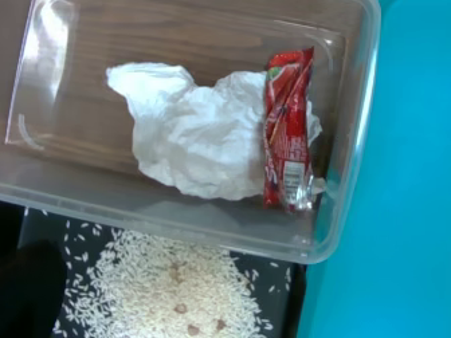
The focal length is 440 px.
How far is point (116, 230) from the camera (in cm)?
38.9
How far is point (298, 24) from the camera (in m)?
0.381
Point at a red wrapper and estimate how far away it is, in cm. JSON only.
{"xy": [290, 66], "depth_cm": 36.0}
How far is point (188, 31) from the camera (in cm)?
39.1
